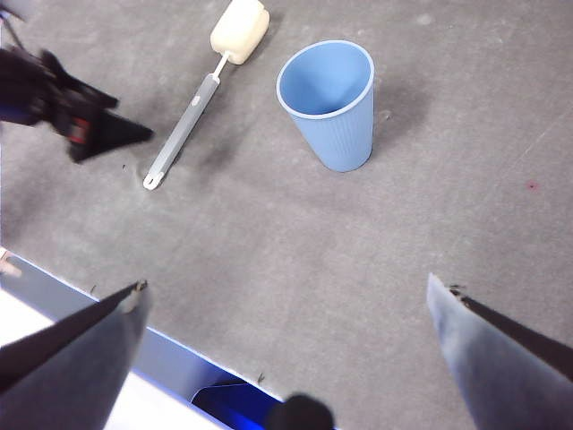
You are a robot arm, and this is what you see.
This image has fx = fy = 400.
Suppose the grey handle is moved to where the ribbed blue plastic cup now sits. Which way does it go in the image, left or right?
right

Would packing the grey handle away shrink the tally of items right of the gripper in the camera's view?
no

